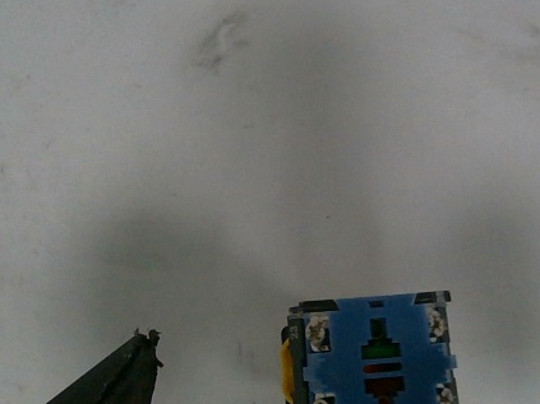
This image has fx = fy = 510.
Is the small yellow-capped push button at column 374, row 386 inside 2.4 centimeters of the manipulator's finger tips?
yes

